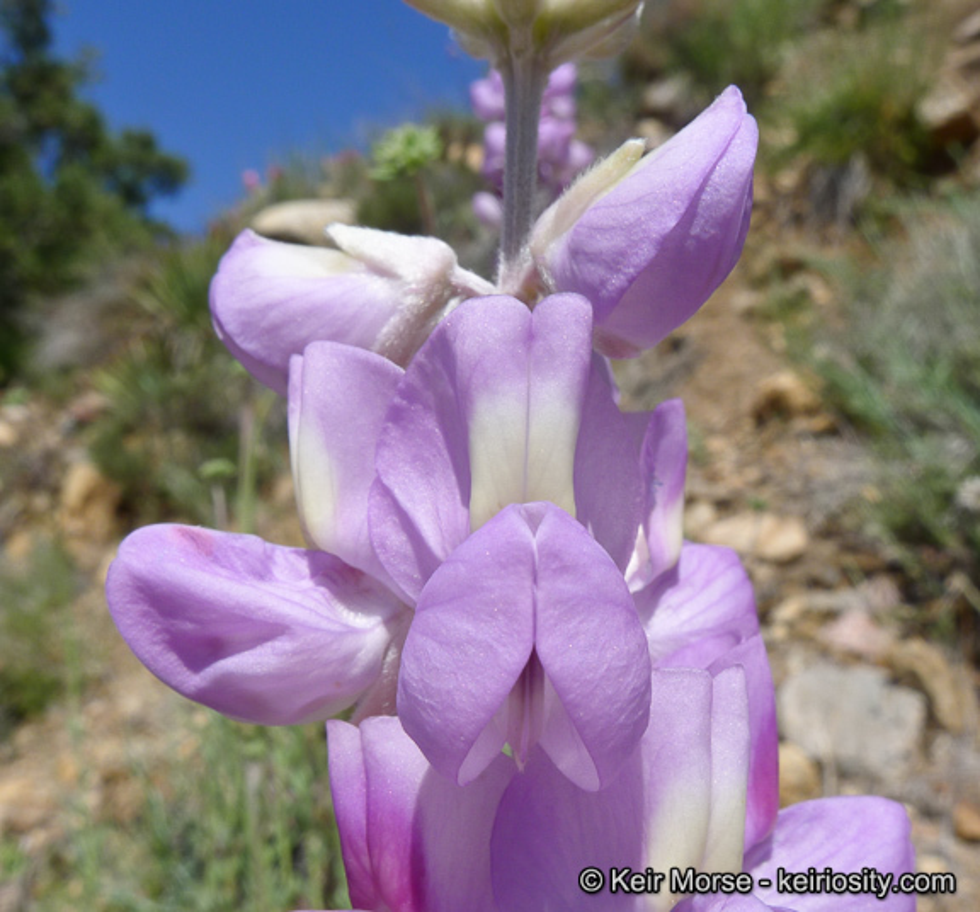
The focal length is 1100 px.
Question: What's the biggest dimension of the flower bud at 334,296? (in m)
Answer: 0.013 m

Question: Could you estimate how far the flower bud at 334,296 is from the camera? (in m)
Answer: 0.051 m

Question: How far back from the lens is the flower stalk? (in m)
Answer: 0.050 m

